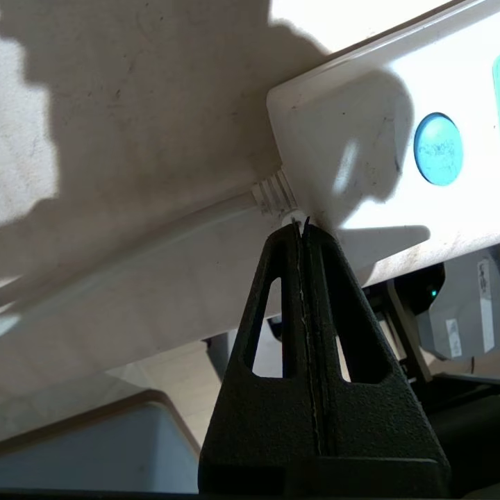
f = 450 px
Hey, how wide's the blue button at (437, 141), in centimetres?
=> The blue button at (437, 141): about 1.4 cm.
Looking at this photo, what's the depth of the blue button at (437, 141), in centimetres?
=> 12.3 cm, roughly.
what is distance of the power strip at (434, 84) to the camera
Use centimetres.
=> Looks like 11.9 cm.
